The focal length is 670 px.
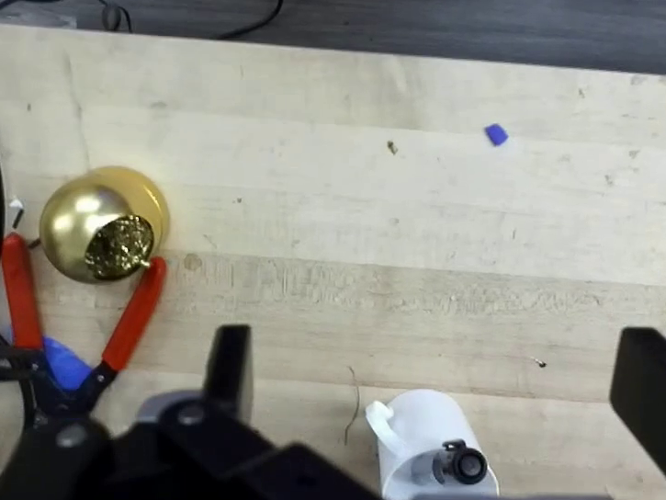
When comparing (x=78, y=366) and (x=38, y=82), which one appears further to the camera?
(x=78, y=366)

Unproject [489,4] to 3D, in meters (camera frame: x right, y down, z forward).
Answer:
(0.291, -0.460, 1.298)

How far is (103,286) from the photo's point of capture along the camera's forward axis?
1.501 ft

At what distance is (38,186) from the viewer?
1.442 feet

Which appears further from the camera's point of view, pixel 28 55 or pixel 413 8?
pixel 413 8

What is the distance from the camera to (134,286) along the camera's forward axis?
45.8 cm

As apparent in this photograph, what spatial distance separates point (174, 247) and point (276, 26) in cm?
94.4

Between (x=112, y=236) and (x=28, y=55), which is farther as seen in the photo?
(x=28, y=55)

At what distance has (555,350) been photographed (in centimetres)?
47.8

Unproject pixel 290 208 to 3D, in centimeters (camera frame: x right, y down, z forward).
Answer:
(-2.8, -2.7, 44.5)

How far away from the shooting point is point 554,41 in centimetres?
132.0

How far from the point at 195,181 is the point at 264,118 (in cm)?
6.1

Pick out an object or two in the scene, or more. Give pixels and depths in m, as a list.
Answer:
- cup (425,417): 0.447 m

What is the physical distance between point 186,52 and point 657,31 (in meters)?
1.179

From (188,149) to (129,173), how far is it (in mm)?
41

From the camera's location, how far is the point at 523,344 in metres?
0.476

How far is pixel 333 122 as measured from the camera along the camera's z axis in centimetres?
43.2

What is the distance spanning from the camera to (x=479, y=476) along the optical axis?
1.154ft
